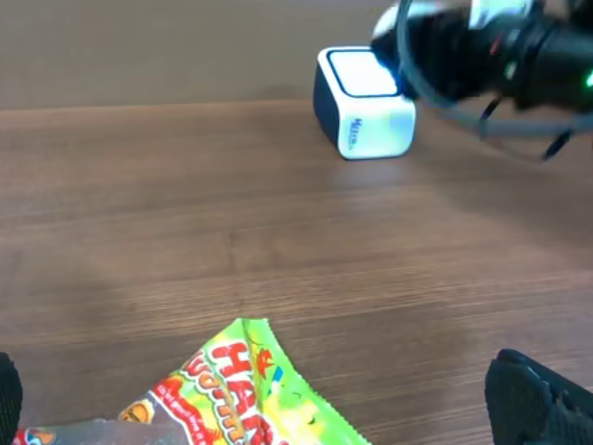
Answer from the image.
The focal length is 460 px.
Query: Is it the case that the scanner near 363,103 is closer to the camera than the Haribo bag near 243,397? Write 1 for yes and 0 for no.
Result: 0
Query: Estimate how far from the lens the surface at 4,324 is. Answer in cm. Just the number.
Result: 28
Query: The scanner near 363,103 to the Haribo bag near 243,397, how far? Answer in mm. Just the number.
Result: 345
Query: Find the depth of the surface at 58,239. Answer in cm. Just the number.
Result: 36
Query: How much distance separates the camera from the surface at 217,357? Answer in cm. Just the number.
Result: 24
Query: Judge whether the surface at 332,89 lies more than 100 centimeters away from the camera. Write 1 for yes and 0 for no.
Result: 0
